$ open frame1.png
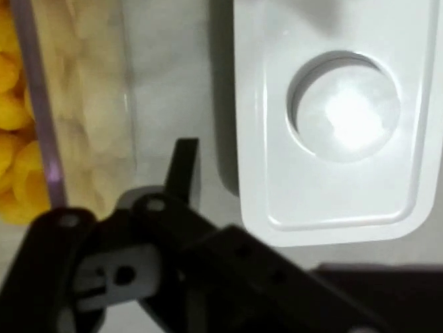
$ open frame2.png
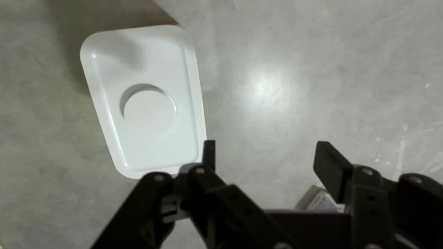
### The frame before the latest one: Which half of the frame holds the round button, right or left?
right

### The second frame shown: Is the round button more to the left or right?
left

